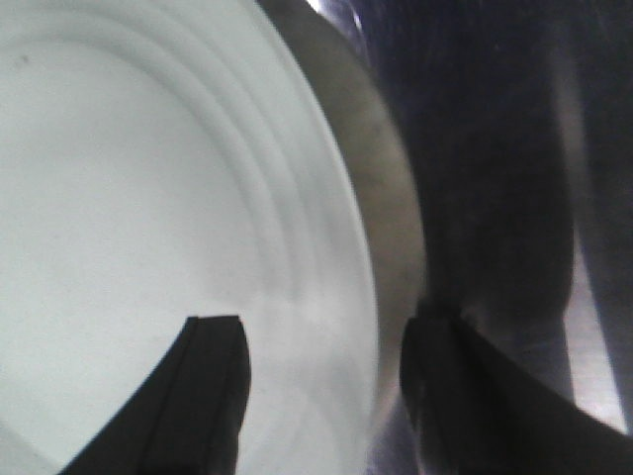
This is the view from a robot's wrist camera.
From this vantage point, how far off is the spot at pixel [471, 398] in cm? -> Roughly 8.3 centimeters
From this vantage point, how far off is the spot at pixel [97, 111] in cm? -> Roughly 14.3 centimeters
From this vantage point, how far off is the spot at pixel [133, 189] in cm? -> Roughly 14.4 centimeters
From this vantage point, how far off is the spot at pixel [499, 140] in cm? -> Roughly 11.3 centimeters
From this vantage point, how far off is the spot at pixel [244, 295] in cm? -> Roughly 13.8 centimeters
